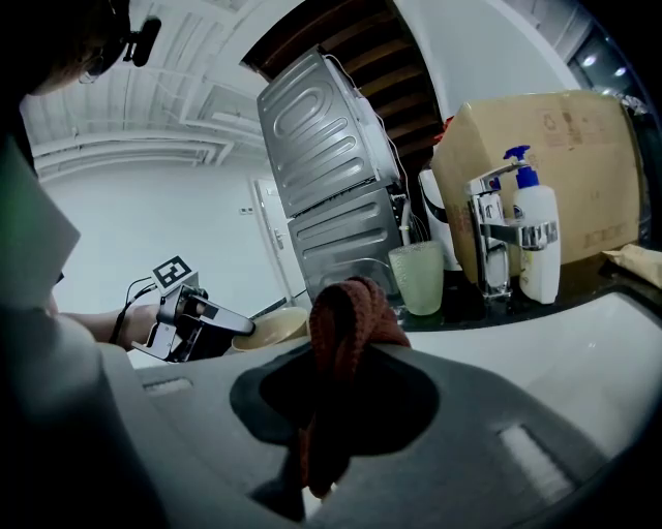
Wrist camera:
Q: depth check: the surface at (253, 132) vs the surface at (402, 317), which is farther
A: the surface at (253, 132)
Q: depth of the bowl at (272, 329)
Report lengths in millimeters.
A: 225 millimetres
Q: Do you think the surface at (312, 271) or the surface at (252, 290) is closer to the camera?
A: the surface at (312, 271)
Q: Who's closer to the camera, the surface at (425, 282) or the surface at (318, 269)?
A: the surface at (425, 282)
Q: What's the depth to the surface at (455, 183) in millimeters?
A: 340 millimetres
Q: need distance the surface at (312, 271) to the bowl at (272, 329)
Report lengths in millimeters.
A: 534 millimetres
